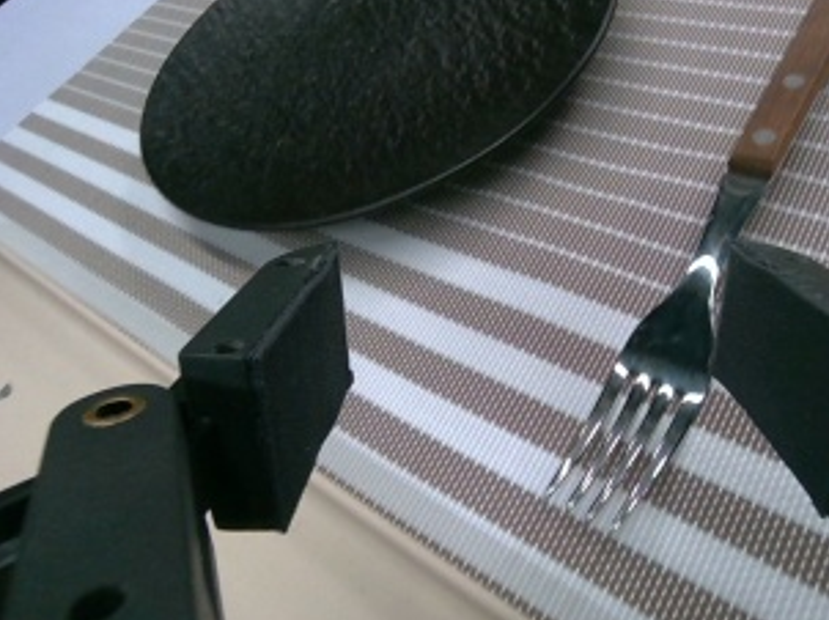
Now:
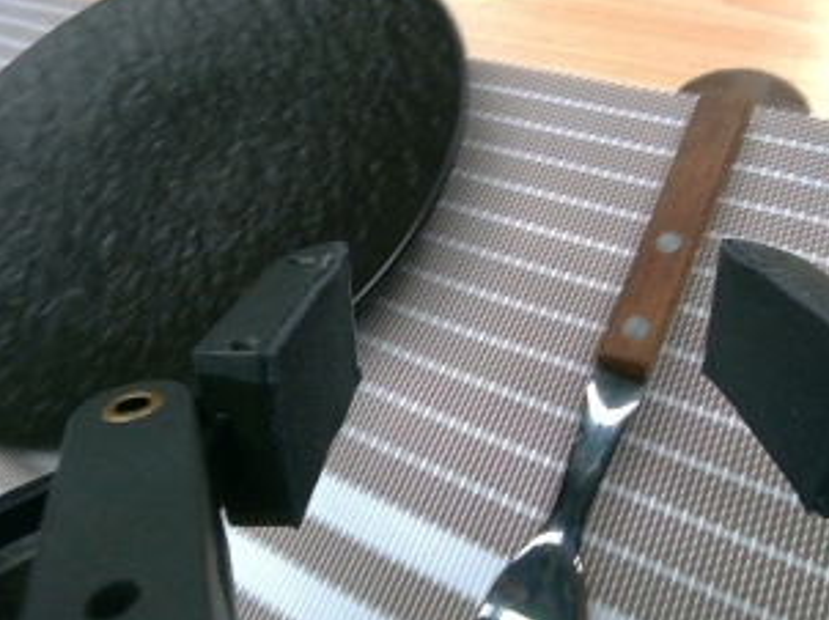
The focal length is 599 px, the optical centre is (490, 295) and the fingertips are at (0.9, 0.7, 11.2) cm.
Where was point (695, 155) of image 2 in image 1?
[819, 23]
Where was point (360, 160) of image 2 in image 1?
[523, 40]
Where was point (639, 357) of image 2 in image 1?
[767, 156]
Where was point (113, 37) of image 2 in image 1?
out of view
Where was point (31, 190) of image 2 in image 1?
[250, 74]
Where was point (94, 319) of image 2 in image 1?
[302, 157]
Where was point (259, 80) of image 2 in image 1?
out of view
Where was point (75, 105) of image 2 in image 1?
[281, 17]
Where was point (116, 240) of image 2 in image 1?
[316, 107]
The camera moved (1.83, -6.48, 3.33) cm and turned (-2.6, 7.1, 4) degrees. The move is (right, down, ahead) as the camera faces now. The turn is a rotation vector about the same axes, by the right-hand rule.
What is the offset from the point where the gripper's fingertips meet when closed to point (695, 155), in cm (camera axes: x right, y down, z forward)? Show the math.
In image 1: (819, 23)
Lens distortion: small
With the camera's turn undone = (819, 23) rotated by (2.6, -7.1, -4) degrees = (715, -13)
Parallax in y = -13 - 155 = -168 px
Pixels from centre = -13 - 295 = -308 px
Depth = (focal length · move down - pixels from centre · move ahead) / parallax = (599 · (-6.48) - (-308) · 3.33) / (-168) = (-3881.52 - (-1025.64)) / (-168) = -2855.88 / (-168) = 17.0 cm
Right of the camera = (x - centre x) · depth / focal length = (695 - 490) · 17.0 / 599 = 5.8 cm
Down from the camera = (y - centre y) · depth / focal length = (155 - 295) · 17.0 / 599 = -4.0 cm
Offset = (right, down, depth) - fingertips = (5.8, -4.0, 17.0) - (0.9, 0.7, 11.2) = (4.9, -4.7, 5.8) cm
Would the fingertips close on that exact spot? no
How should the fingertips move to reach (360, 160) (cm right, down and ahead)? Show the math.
In image 1: (523, 40)
Lens distortion: small
With the camera's turn undone = (523, 40) rotated by (2.6, -7.1, -4) degrees = (429, 7)
Parallax in y = 7 - 160 = -153 px
Pixels from centre = 7 - 295 = -288 px
Depth = (focal length · move down - pixels from centre · move ahead) / parallax = (599 · (-6.48) - (-288) · 3.33) / (-153) = (-3881.52 - (-959.04)) / (-153) = -2922.48 / (-153) = 19.1 cm
Right of the camera = (x - centre x) · depth / focal length = (360 - 490) · 19.1 / 599 = -4.1 cm
Down from the camera = (y - centre y) · depth / focal length = (160 - 295) · 19.1 / 599 = -4.3 cm
Offset = (right, down, depth) - fingertips = (-4.1, -4.3, 19.1) - (0.9, 0.7, 11.2) = (-5.0, -5.0, 7.9) cm
Would the fingertips close on that exact spot? no
